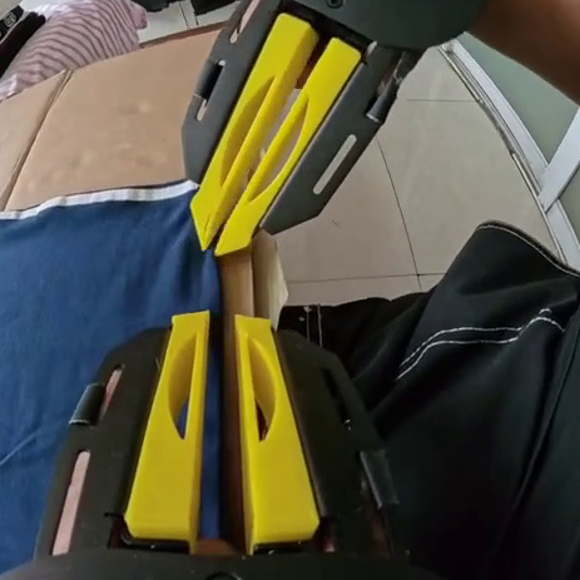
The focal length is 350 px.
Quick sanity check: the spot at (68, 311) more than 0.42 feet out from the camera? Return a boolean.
true
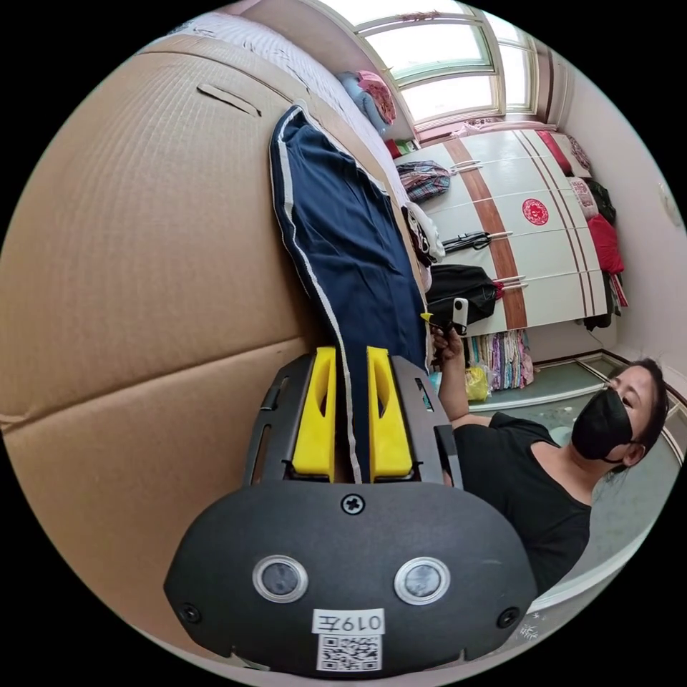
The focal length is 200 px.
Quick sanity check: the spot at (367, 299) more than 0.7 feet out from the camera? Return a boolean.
true
